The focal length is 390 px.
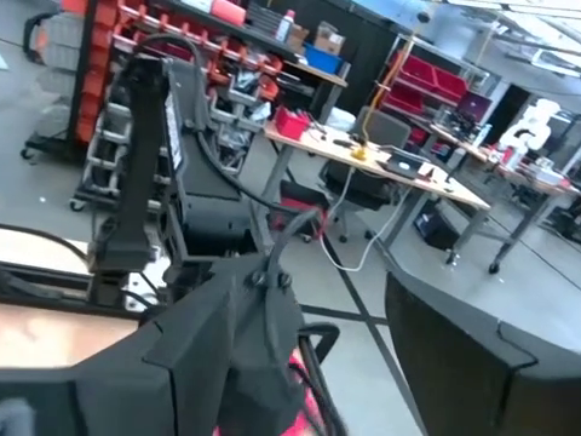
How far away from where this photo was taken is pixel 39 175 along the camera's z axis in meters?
2.27

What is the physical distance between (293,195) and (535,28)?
4.36 metres

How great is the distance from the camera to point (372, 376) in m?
2.02

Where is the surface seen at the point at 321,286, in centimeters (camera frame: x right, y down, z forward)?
(19.7, 44.5, 256.8)

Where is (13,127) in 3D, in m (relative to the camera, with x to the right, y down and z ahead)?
(-1.918, -0.626, 2.604)

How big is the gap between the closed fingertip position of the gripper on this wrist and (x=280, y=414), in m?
0.21

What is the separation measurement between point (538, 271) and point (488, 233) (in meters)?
0.88

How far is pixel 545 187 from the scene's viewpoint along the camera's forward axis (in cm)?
357.4

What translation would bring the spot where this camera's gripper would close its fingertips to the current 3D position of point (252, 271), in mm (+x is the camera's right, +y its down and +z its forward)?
(-31, 17, 155)

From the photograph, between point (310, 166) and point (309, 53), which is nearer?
point (310, 166)

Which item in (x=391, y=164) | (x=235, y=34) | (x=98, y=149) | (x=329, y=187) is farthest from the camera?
(x=329, y=187)

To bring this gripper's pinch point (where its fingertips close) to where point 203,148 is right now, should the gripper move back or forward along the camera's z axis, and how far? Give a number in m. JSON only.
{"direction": "forward", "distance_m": 0.259}

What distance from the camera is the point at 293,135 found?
2.41 metres

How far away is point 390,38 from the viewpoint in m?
5.13

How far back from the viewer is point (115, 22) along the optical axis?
6.571 ft

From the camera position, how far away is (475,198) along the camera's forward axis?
2.88m

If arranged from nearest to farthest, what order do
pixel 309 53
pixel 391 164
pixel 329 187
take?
pixel 391 164 < pixel 329 187 < pixel 309 53

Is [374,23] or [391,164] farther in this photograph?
[374,23]

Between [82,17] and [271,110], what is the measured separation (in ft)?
4.03

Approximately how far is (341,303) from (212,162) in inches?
88.47

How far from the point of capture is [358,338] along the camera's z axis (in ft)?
7.38

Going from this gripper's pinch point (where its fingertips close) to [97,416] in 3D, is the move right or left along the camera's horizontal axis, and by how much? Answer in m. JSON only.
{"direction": "left", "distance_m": 0.025}

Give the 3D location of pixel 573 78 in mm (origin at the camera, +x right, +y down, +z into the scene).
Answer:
(3560, -1766, 5090)

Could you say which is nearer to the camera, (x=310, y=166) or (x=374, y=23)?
(x=310, y=166)

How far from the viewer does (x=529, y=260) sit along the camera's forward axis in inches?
177.04

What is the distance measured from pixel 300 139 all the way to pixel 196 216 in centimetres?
220.7

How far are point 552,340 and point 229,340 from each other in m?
3.66
